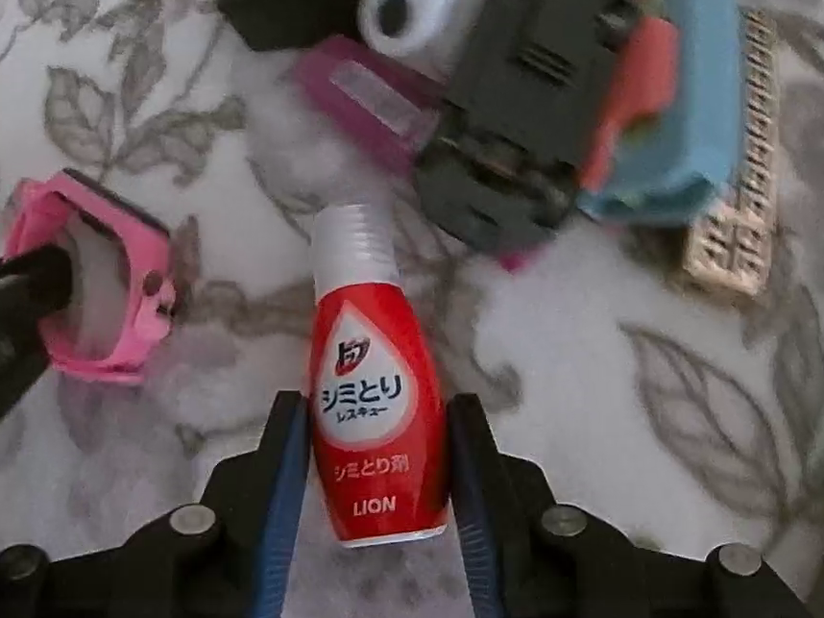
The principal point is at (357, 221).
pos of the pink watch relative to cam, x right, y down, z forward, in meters (-0.083, -0.016, 0.147)
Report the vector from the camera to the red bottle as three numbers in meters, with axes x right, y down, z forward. (0.001, 0.028, 0.105)
